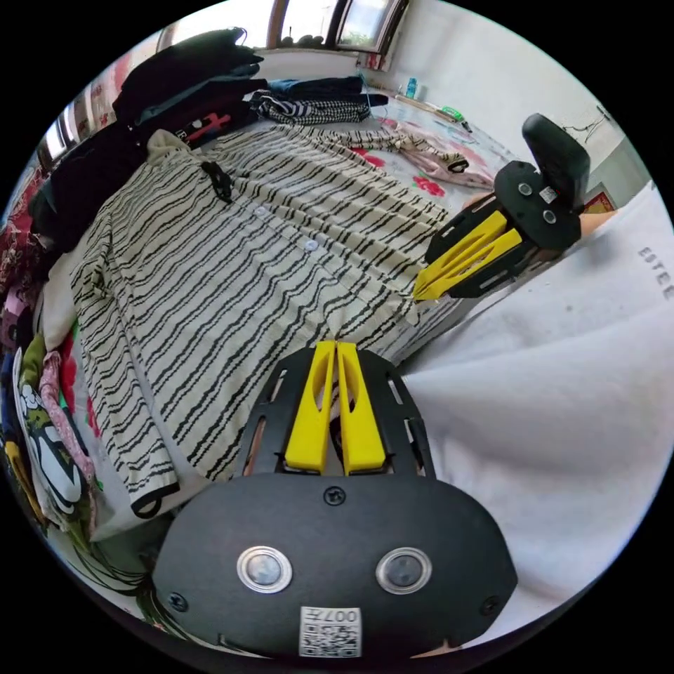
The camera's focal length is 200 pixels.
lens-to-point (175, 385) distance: 0.209 metres
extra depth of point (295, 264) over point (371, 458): 0.210 metres
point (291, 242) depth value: 0.282 metres
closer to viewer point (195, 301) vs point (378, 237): Point (195, 301)
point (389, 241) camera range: 0.304 metres
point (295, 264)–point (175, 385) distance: 0.242 metres
